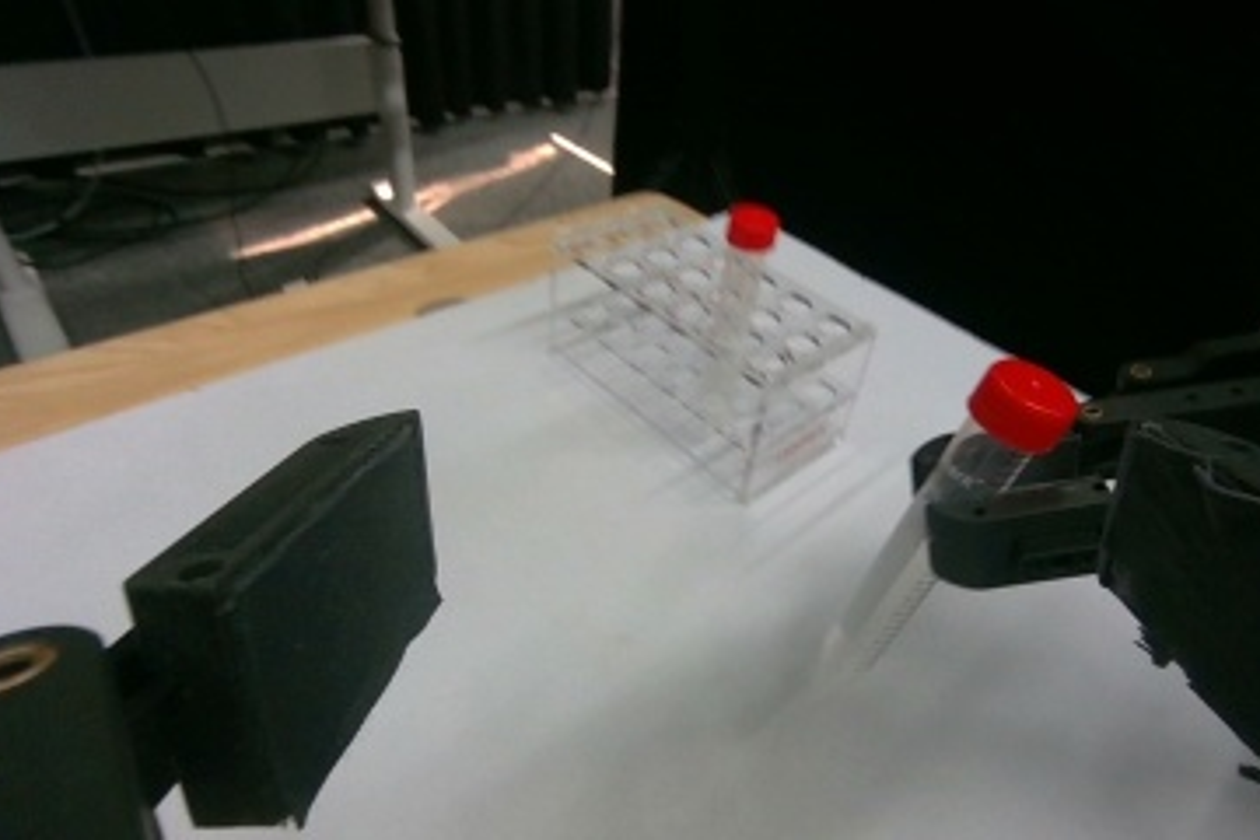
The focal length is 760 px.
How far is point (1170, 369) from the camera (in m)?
0.208
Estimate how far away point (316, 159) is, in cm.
196.8
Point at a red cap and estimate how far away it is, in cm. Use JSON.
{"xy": [1023, 404], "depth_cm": 16.1}
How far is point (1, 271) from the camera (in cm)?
133.3
